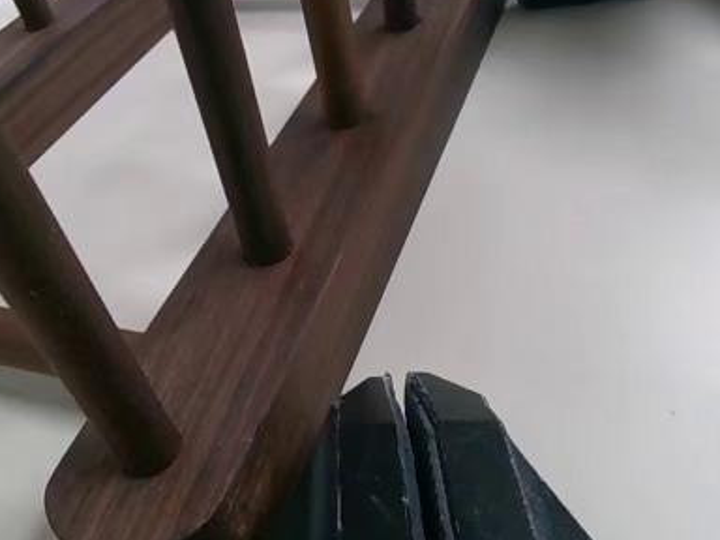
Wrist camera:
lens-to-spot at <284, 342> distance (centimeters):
10
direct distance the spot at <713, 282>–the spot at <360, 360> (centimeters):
6
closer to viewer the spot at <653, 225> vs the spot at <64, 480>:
spot at <64, 480>
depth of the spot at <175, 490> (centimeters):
8
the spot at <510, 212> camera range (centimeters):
15
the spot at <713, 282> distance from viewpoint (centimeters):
13
